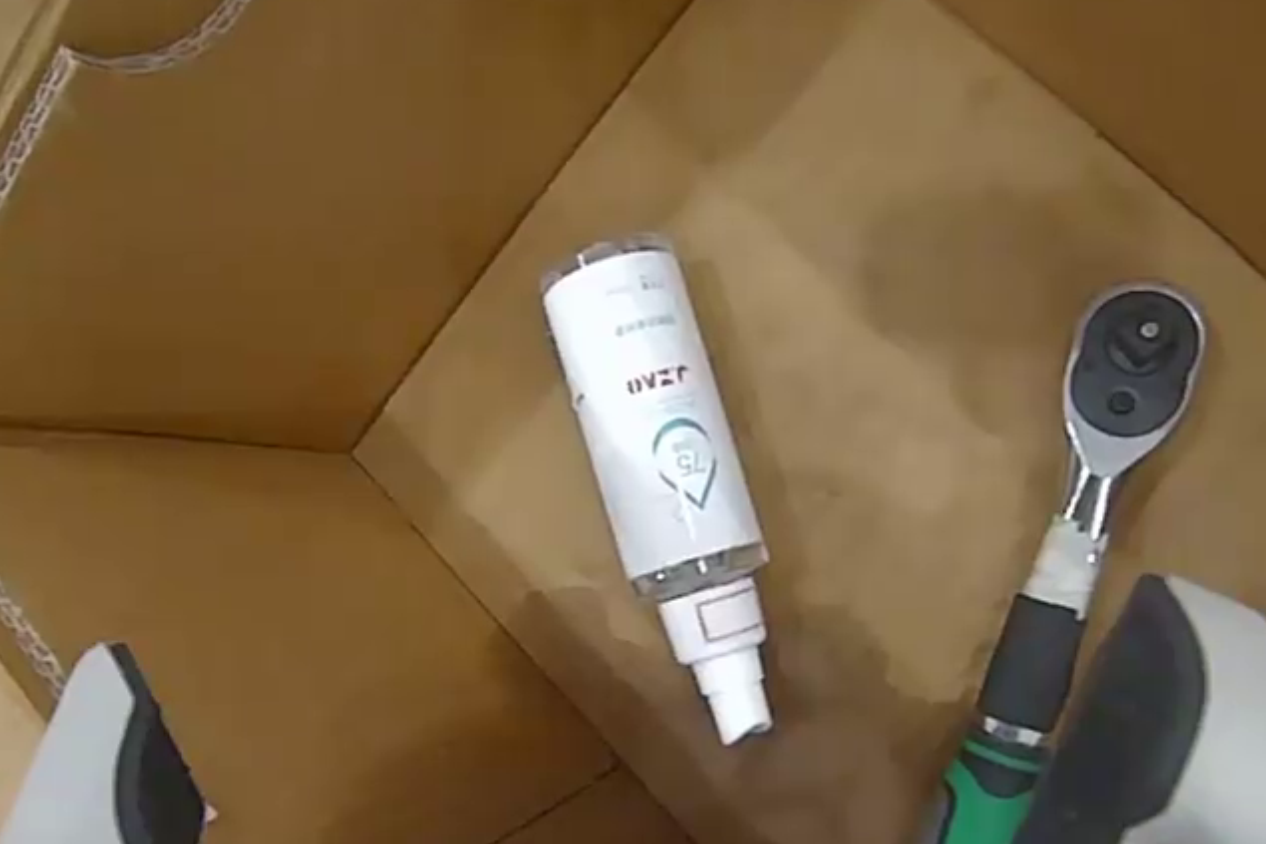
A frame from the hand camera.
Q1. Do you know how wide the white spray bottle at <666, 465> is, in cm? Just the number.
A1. 3.7

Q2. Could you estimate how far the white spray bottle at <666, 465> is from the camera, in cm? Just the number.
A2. 24.8

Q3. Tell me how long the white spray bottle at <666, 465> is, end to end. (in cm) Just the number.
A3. 13.5

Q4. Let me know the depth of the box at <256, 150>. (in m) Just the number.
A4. 0.208

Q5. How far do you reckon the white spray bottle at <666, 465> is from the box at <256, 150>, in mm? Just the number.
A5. 120

